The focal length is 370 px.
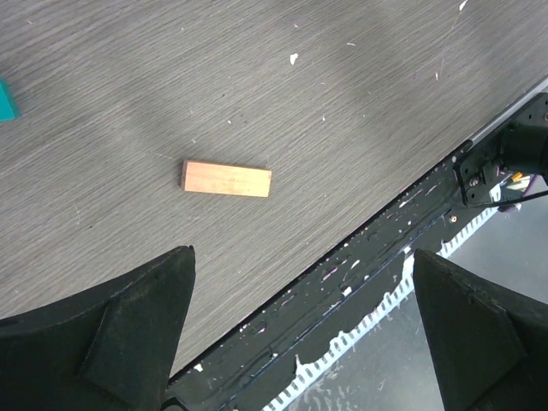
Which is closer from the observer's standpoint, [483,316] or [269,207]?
[483,316]

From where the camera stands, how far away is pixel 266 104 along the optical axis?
1.093 feet

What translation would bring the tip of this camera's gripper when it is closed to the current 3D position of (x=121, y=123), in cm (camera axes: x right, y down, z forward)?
(-12.6, -8.0, 14.1)

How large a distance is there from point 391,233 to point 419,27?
0.757 feet

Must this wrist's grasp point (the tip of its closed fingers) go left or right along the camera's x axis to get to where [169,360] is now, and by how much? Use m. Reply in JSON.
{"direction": "left", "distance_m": 0.046}

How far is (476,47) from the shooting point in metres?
0.425

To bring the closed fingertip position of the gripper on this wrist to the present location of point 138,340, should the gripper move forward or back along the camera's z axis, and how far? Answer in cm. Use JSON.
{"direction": "back", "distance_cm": 4.6}

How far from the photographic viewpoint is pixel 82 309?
8.5 centimetres

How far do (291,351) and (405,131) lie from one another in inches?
10.92

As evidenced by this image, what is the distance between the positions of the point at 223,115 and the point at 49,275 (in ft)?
0.600

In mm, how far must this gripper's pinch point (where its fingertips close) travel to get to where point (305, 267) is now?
250

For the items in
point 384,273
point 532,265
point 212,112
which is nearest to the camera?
point 212,112

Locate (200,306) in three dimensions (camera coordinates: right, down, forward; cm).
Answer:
(-6.7, 9.4, 35.3)

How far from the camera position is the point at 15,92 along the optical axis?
0.260 metres

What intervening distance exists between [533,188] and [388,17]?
0.367 m

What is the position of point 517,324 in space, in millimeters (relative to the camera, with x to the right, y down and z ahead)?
(50, 24, 70)

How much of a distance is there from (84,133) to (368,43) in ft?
0.880

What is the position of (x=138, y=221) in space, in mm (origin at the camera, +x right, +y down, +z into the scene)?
(-109, 13, 312)

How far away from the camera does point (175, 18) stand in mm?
288

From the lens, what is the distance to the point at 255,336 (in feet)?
1.267

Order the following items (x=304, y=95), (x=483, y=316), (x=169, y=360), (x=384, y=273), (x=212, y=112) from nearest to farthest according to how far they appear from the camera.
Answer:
(x=483, y=316)
(x=169, y=360)
(x=212, y=112)
(x=304, y=95)
(x=384, y=273)

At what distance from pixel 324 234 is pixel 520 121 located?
327 millimetres

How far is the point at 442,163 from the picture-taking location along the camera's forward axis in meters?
0.444

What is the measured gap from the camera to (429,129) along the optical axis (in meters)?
0.423

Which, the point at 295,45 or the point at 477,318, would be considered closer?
the point at 477,318

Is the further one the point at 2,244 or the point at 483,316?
the point at 2,244

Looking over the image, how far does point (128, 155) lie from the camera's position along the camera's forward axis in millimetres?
297
